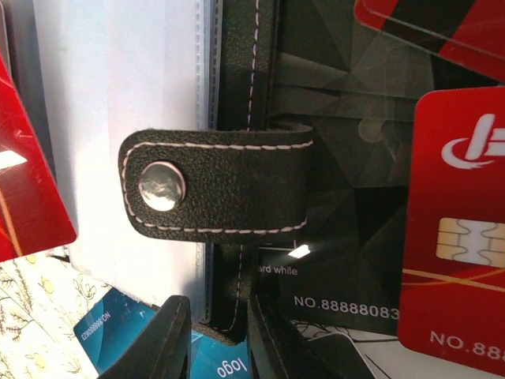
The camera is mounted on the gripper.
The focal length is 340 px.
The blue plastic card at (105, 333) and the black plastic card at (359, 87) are 12.6 centimetres apart.
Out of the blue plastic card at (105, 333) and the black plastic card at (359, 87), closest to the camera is the black plastic card.
